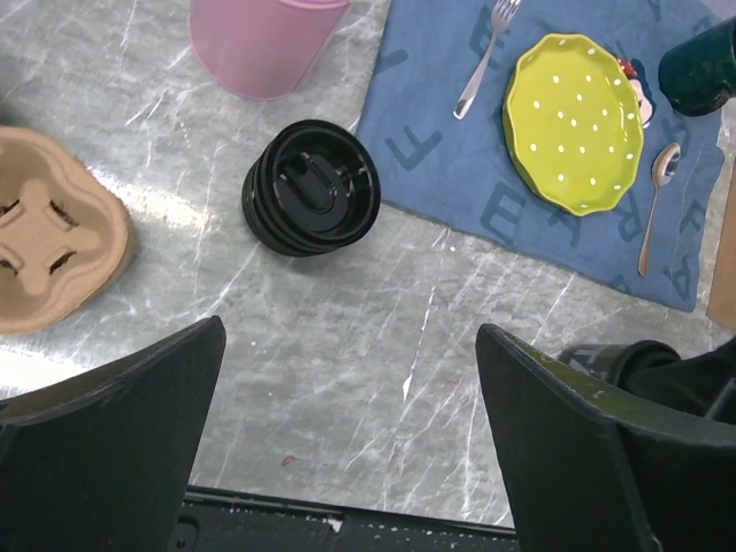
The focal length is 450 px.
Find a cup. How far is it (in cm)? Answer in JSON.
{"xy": [698, 68], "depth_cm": 52.3}
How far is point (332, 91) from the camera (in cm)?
40.0
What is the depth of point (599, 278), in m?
0.52
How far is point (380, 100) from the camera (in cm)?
40.8
